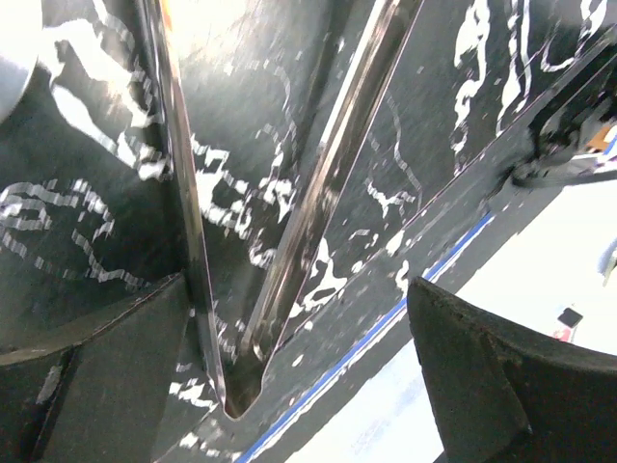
The camera is separated from the point at (183, 251) by 15 cm.
The camera is separated from the point at (98, 73) by 10 cm.
The camera is separated from the point at (155, 325) by 11 cm.
The camera is separated from the point at (539, 408) by 7 cm.
The camera is separated from the point at (420, 345) by 13 cm.
